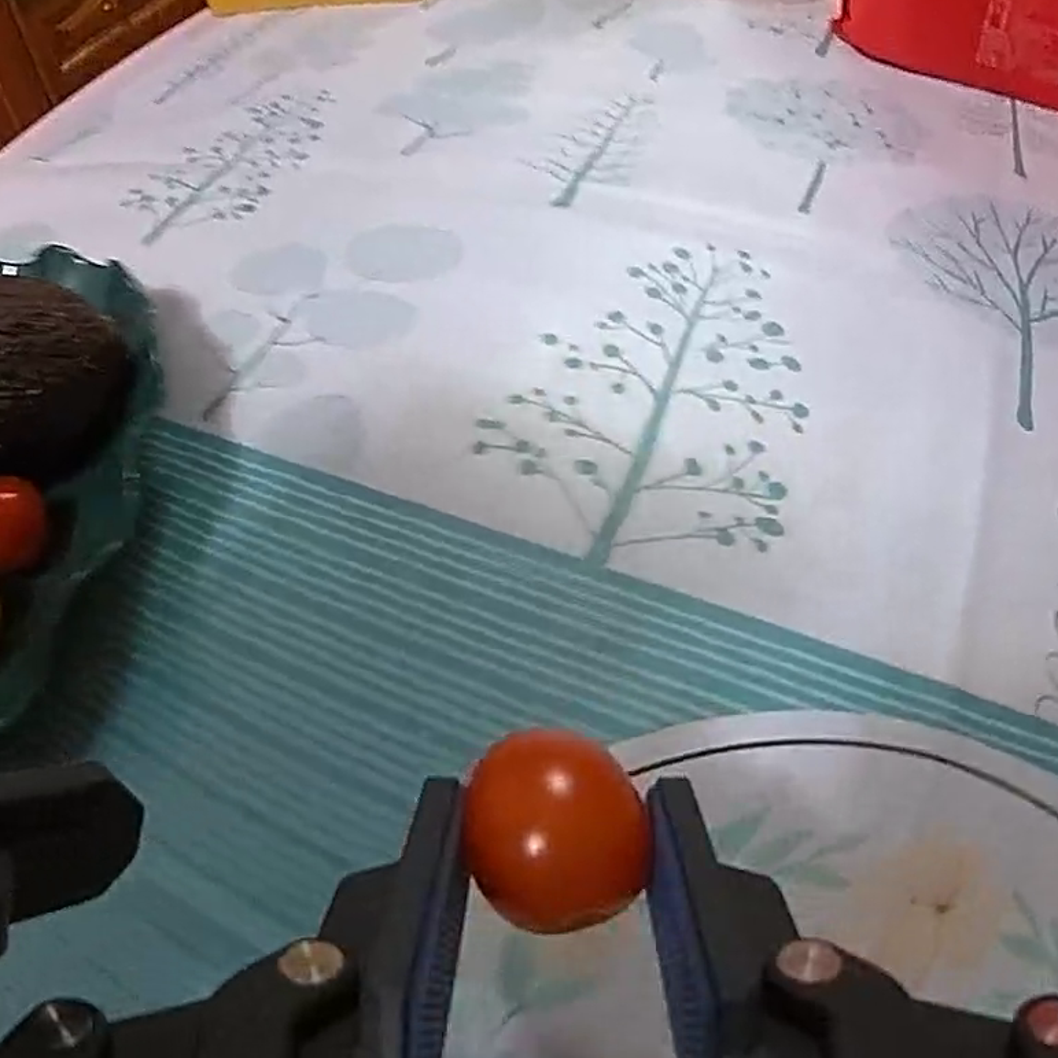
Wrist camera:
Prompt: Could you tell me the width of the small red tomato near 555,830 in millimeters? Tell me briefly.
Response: About 25mm, judging by the image.

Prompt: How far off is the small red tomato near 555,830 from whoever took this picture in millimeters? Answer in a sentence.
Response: Its depth is about 105mm.

